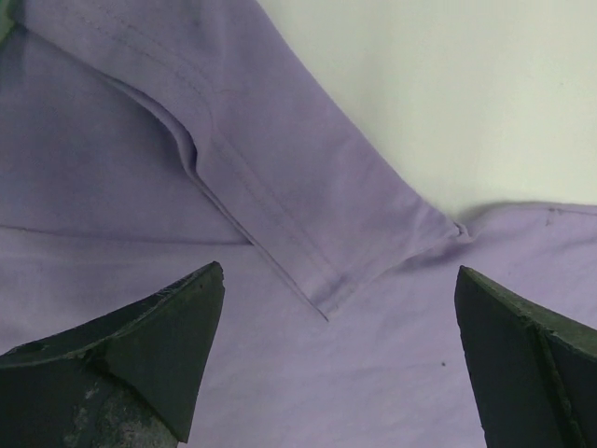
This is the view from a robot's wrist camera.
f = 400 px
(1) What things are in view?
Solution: Purple-grey garment, pale surface, two dark gripper fingers, green object at the left edge
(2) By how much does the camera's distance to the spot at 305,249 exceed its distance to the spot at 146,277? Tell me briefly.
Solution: 2.7 cm more distance.
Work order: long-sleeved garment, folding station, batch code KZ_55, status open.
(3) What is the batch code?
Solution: KZ_55
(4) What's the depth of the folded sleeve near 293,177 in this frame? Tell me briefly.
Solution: About 19.4 cm.
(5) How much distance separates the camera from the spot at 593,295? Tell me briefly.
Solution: Roughly 32.7 cm.
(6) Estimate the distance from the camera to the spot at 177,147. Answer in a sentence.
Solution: It's roughly 17.1 cm from the lens.
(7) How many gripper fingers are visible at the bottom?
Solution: Two gripper fingers are visible at the bottom.
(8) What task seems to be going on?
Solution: The gripper seems to be folding or straightening a piece of clothing.
